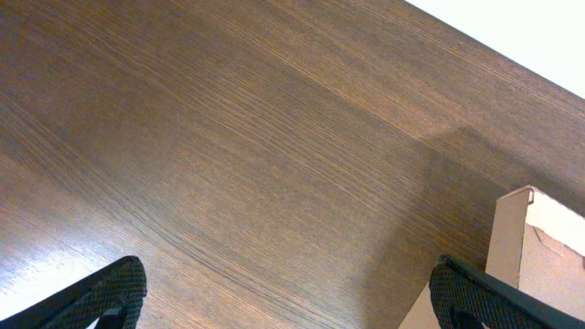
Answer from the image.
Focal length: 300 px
How far should the hand move laterally to line up with the box at 539,247?
=> Roughly 0.266 m right for the box at 539,247.
After a 0.08 m push forward along its pointing axis, is the end effector still shy of the box at 539,247? (Y/N)
=> Y
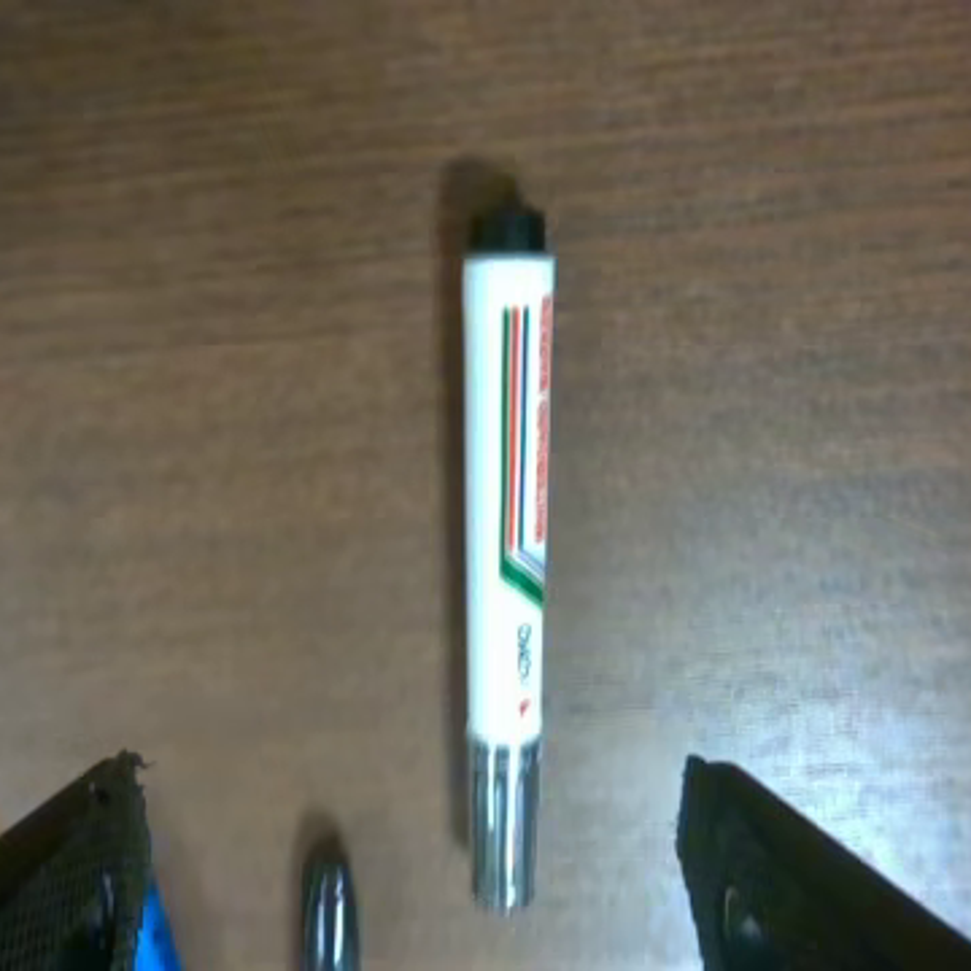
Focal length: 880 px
How far should the hand move laterally to line up with the marker at 505,540?
=> Roughly 0.015 m right for the marker at 505,540.
After a 0.06 m push forward along its pointing axis, is the end effector still shy of the marker at 505,540? (Y/N)
=> Y
